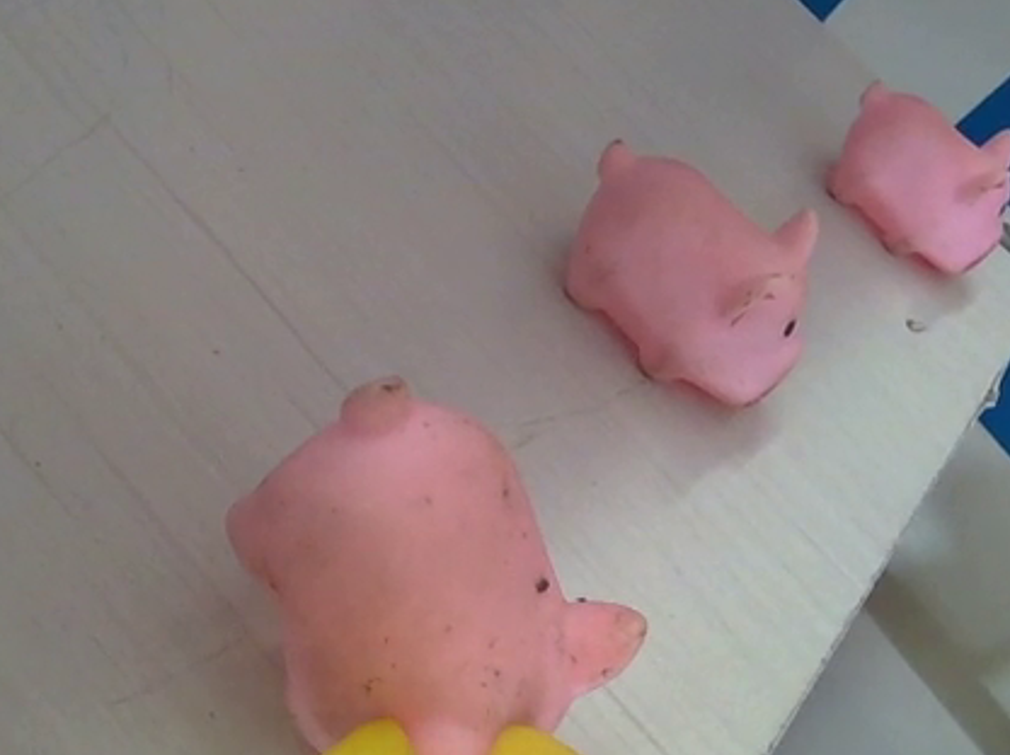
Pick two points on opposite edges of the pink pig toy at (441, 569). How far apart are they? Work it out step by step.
True size ≈ 3.4 cm
Edges: (289, 703), (526, 496)
Size in pixels = sqrt((526 - 289)^2 + (703 - 496)^2) = 315 px
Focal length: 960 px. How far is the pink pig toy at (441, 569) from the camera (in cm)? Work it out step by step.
Depth = focal length * true size / size in pixels = 960 * 3.4 / 315 = 10.4 cm
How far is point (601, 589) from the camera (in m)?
0.141
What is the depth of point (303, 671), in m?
0.100
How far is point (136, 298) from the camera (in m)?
0.131
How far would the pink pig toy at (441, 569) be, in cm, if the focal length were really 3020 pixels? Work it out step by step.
Depth = focal length * true size / size in pixels = 3020 * 3.4 / 315 = 32.6 cm
